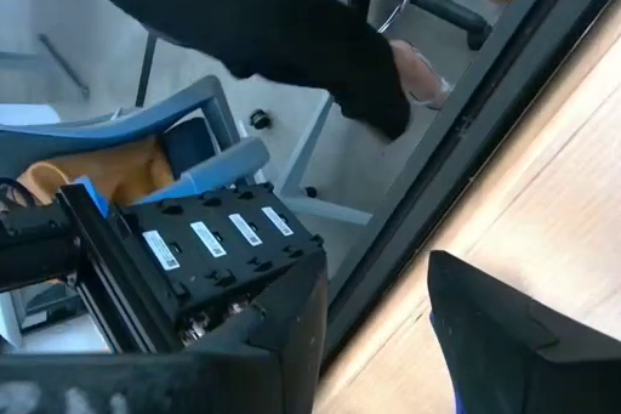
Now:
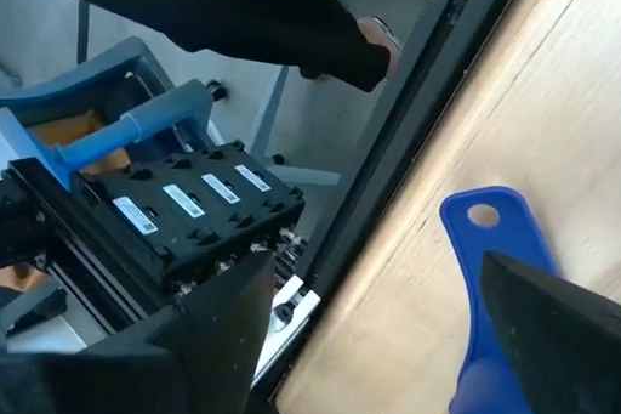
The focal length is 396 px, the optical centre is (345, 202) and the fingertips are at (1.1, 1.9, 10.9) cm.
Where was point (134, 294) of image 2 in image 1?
[146, 327]
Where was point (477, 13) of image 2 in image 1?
[486, 127]
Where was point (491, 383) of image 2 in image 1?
out of view
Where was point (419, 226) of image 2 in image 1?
[414, 319]
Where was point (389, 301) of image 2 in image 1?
[381, 386]
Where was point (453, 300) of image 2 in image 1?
[440, 397]
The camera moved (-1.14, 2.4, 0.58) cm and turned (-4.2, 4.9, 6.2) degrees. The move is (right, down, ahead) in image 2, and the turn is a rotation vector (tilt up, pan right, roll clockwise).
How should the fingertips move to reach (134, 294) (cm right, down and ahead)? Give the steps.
Same point in image 1: (146, 327)
Lens distortion: small
Corrected for the turn = (146, 327) rotated by (4.2, -4.9, -6.2) degrees = (121, 324)
Disparity in y = 324 − 294 = 30 px
Pixels from centre = 324 − 202 = 122 px
Depth = (focal length × move down − pixels from centre × move ahead) / disparity = (396 × 2.4 − 122 × 0.58) / 30 = (950.4 − 70.76) / 30 = 879.64 / 30 = 29.3 cm
Right of the camera ≈ -15.8 cm
Down from the camera ≈ 6.9 cm
From the fingertips = (right, down, depth) − fingertips = (-15.8, 6.9, 29.3) − (1.1, 1.9, 10.9) = (-16.9, 5.0, 18.4) cm
Would the fingertips close on that exact spot? no
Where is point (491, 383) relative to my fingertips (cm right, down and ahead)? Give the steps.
Same point in image 1: out of view, so can't triangulate
Estimated depth ≈ 14.4 cm
Right of the camera = (x − centre x) × depth / focal length = (491 − 345) × 14.4 / 396 = 5.3 cm
Down from the camera = (y − centre y) × depth / focal length = (383 − 202) × 14.4 / 396 = 6.6 cm
From the fingertips = (right, down, depth) − fingertips = (5.3, 6.6, 14.4) − (1.1, 1.9, 10.9) = (4.2, 4.7, 3.5) cm
Would the fingertips close on that exact spot? no
